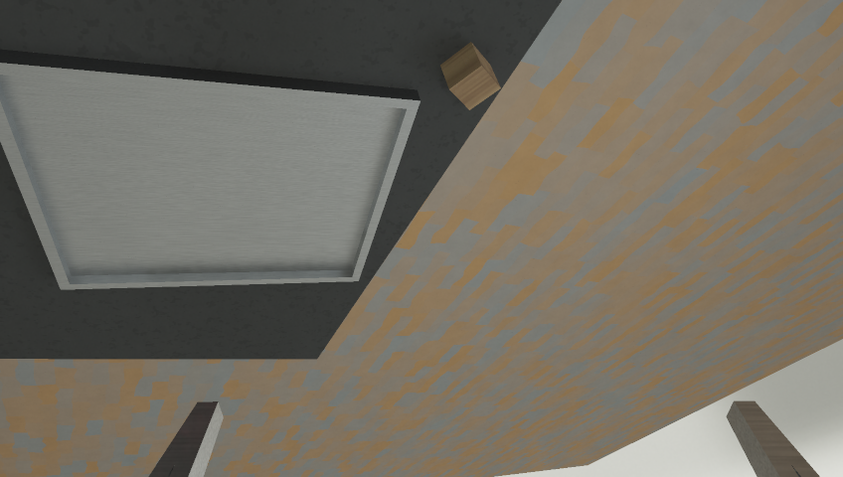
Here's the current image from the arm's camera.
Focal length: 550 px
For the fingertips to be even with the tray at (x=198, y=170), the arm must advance 10.9 inches.
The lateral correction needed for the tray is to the left.
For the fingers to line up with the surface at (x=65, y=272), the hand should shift 11.6 inches to the left.
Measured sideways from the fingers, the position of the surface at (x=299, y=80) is 3.5 inches to the left.
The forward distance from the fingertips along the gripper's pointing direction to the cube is 10.6 inches.
